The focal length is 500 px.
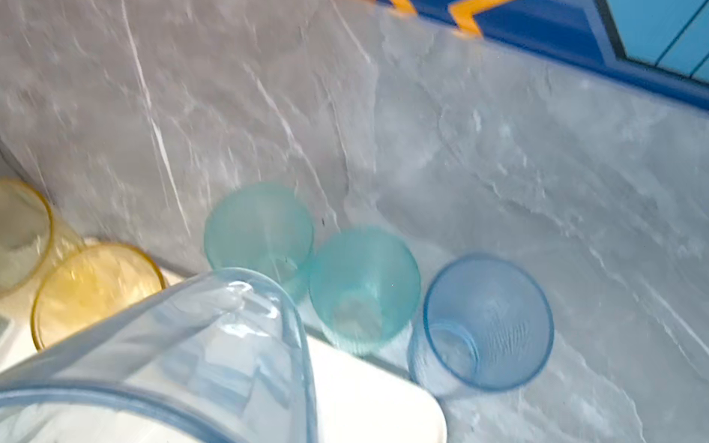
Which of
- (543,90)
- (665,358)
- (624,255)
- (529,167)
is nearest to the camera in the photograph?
(665,358)

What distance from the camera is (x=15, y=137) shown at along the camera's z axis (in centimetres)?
51.6

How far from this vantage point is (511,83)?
1.874 ft

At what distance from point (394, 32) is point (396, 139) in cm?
13.5

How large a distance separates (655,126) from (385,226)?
1.039ft

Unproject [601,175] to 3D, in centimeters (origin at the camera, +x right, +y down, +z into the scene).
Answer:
(25.3, -4.3, 53.2)

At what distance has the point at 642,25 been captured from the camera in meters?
0.54

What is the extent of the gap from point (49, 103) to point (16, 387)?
0.55 m

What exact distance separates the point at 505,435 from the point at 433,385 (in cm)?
7.1

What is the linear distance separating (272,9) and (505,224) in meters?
0.35

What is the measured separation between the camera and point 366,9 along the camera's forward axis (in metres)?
0.60

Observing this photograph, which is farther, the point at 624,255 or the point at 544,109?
the point at 544,109

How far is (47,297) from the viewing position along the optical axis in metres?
0.31

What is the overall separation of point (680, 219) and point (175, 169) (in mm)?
512

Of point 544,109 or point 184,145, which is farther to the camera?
point 544,109

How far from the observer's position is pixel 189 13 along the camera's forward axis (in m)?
0.59

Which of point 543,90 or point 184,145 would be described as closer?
point 184,145

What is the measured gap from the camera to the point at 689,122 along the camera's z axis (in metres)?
0.56

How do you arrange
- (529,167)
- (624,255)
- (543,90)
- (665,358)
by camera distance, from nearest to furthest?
(665,358)
(624,255)
(529,167)
(543,90)

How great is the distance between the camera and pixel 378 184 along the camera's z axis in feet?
1.69

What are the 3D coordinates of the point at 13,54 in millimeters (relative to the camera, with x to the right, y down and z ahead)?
(-381, -174, 556)

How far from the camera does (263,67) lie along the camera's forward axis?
564 mm

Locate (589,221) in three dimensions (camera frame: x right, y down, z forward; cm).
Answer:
(23.2, 0.1, 51.1)
